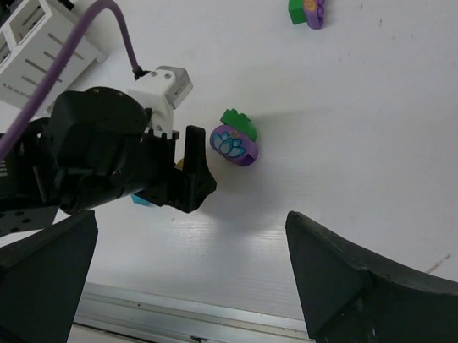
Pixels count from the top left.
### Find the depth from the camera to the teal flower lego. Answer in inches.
The camera sees the teal flower lego at a depth of 17.2 in.

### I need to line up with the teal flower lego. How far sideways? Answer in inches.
Measured left/right from the fingertips, the teal flower lego sits 1.4 in to the right.

